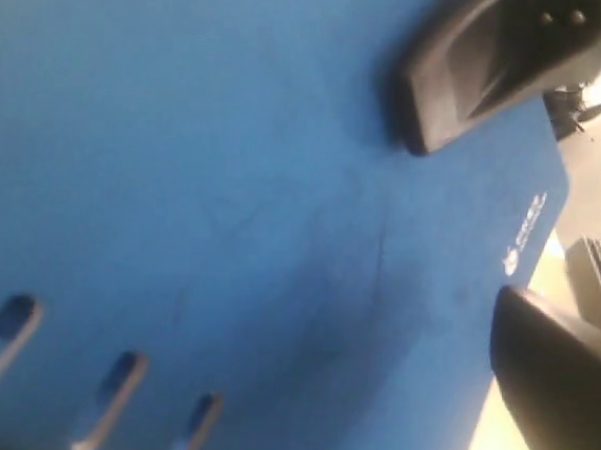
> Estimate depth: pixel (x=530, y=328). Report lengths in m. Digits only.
0.099
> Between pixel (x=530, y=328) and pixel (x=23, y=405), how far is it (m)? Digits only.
0.088
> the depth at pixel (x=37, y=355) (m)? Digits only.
0.080
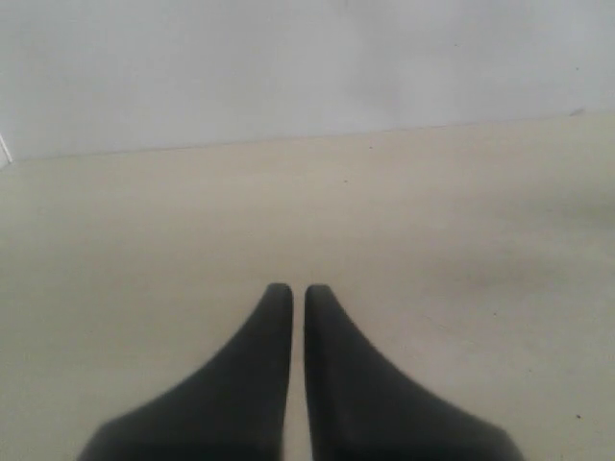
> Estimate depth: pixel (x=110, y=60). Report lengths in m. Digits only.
0.633
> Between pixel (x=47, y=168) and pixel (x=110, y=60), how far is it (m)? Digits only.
0.185
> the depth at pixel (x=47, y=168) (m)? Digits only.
0.685
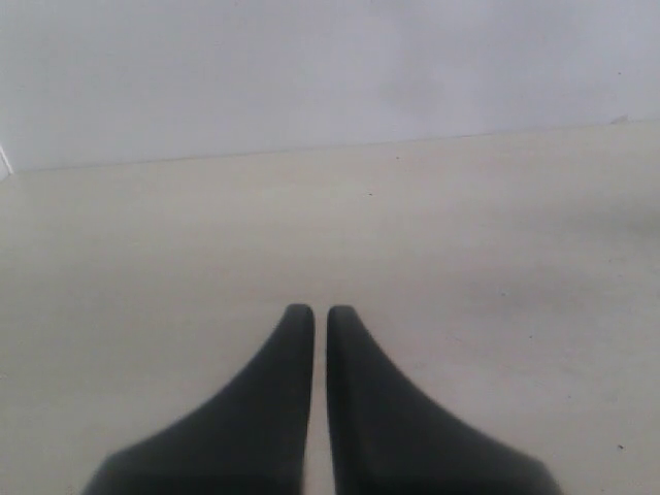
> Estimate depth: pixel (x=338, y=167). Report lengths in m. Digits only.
0.641
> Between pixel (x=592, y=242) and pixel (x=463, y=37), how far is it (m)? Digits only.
0.299
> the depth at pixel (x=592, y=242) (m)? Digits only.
0.458
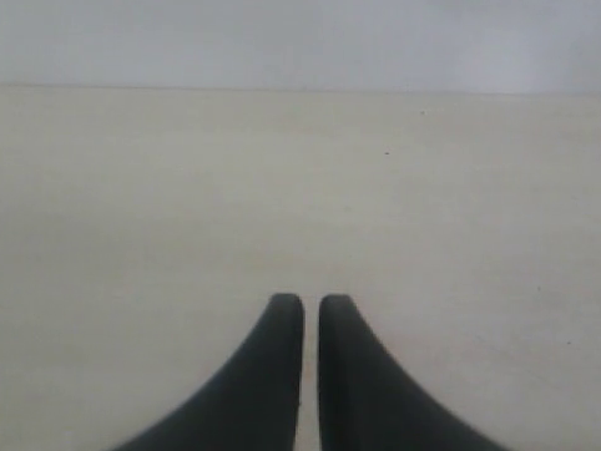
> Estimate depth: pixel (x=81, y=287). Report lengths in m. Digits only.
0.422
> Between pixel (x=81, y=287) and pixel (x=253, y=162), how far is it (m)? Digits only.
0.198
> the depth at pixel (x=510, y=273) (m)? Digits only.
0.420
